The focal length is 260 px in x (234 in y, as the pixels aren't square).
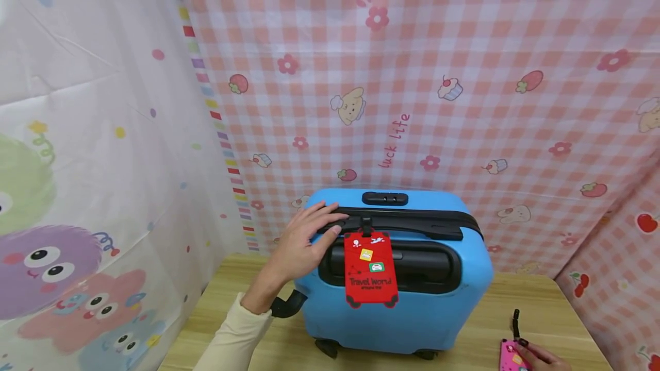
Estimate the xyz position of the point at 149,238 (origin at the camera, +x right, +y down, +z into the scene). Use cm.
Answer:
(-35.4, 11.5, 49.9)

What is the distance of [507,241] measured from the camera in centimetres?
67.7

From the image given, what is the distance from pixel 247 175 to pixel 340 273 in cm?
37.8

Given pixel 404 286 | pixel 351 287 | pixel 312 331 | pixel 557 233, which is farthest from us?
pixel 557 233

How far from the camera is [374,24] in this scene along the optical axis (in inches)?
15.56

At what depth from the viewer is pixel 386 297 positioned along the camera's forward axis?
1.060 feet

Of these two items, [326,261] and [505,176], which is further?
[505,176]

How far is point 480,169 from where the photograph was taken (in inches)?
21.46

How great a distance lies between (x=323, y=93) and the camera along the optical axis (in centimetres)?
47.0

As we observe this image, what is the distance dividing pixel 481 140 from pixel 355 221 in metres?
0.316

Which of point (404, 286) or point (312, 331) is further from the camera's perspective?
point (312, 331)

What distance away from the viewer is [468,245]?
375mm

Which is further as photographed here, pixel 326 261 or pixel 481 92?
pixel 481 92

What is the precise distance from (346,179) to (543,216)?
0.464m

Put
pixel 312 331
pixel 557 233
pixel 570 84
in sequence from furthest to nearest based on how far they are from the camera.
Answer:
1. pixel 557 233
2. pixel 312 331
3. pixel 570 84

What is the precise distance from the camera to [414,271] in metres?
0.360

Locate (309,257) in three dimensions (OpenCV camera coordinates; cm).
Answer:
(-3.1, 11.0, 35.3)

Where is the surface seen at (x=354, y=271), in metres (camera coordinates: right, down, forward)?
(0.029, 0.129, 0.348)

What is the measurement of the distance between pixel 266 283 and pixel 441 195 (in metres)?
0.349

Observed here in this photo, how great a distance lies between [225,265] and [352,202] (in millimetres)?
587

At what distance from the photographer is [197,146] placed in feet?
1.998

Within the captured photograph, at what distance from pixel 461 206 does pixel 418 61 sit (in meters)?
0.286

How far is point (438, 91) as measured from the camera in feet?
1.524
